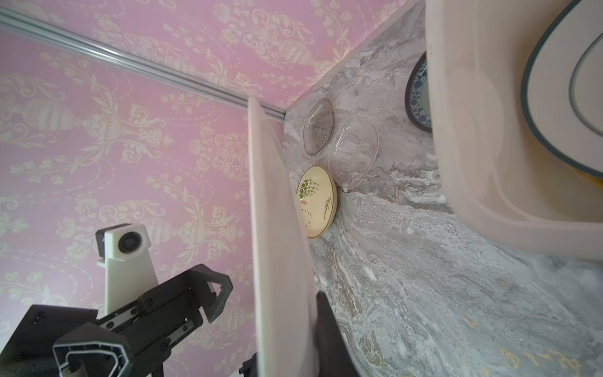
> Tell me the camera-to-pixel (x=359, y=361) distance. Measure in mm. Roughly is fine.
60 millimeters
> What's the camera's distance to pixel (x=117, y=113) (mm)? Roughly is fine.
647 millimeters
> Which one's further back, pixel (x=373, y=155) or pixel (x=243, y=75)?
Pixel (x=243, y=75)
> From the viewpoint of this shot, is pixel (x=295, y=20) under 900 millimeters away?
Yes
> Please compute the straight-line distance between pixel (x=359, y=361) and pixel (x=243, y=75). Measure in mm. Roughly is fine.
793 millimeters
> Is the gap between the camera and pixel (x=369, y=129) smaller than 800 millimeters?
Yes
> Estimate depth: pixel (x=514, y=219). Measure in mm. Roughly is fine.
115 millimeters
